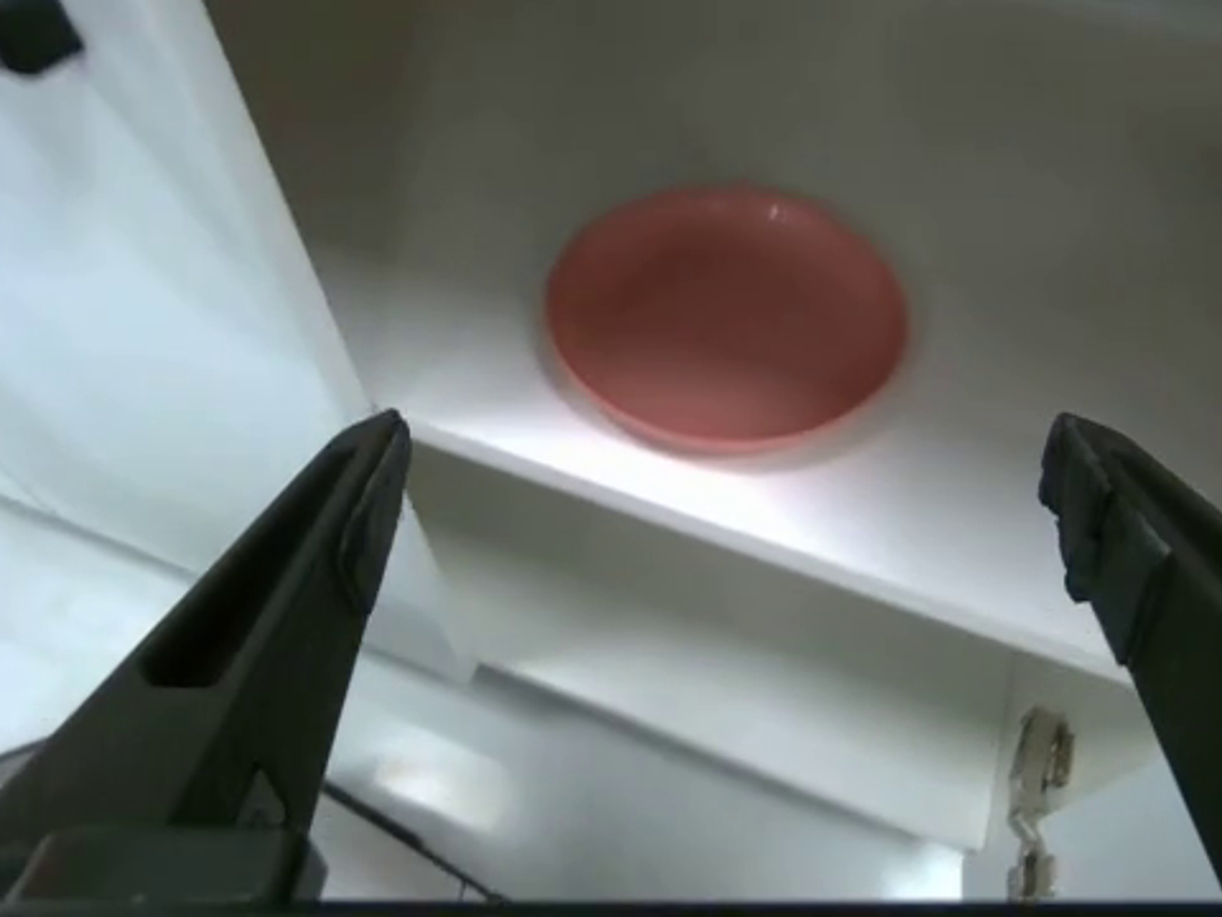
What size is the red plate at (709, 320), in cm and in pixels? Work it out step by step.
Physical size: about 15.6 cm
Endpoints: (548, 320), (905, 320)
Apparent size = 905 - 548 = 357 px
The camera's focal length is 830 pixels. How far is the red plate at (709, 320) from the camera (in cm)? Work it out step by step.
Distance from the camera = focal length * physical size / apparent size = 830 * 15.6 / 357 = 36.3 cm
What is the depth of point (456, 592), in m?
0.62
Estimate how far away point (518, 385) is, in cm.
36.8
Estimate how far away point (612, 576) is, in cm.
61.7
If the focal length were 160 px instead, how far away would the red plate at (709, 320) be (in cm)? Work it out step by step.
Distance from the camera = focal length * physical size / apparent size = 160 * 15.6 / 357 = 7.0 cm
